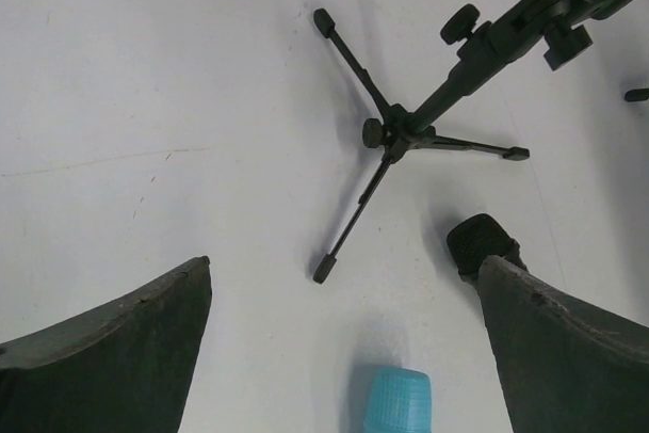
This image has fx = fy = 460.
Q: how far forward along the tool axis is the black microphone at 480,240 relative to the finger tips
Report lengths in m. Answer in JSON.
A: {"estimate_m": 0.116}
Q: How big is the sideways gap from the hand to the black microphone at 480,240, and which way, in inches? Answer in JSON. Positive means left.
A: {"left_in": -3.8}
